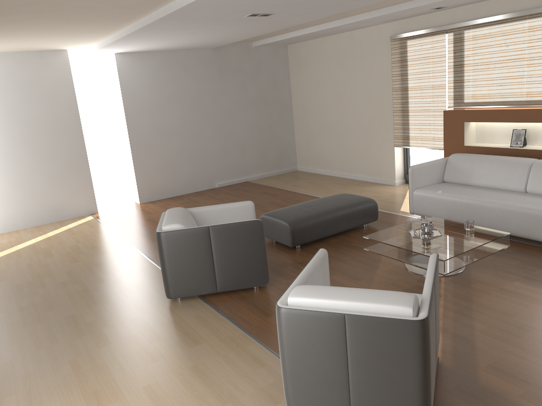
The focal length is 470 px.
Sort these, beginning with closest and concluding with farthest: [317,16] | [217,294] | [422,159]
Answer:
[217,294] < [317,16] < [422,159]

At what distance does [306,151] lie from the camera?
9.48 m

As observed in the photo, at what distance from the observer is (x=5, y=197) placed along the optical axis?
7.00 m

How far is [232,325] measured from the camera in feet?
11.8

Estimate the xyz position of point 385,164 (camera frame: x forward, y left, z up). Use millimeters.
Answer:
(7724, -1886, 640)

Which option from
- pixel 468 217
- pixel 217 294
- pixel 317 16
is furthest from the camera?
pixel 317 16

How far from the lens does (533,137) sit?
5768 millimetres

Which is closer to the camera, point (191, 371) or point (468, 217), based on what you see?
point (191, 371)

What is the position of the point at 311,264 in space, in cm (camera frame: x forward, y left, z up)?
(289, -25, -38)

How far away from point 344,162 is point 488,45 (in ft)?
10.8

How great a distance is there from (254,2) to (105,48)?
3399 millimetres

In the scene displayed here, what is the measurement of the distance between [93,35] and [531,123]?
5558 millimetres

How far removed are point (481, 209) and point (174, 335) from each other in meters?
3.39

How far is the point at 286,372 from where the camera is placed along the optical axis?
2.45m

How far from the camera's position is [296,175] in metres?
9.27

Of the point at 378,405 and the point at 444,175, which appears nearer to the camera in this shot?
the point at 378,405

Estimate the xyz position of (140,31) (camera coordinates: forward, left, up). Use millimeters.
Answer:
(5489, 1526, 2002)

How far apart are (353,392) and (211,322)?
1.60 metres

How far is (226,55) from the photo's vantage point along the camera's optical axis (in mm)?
8588

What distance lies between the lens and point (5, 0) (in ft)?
12.0

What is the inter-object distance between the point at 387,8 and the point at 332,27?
1.13 meters

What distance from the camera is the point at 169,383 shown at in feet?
9.68

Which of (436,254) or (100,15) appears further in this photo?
(100,15)
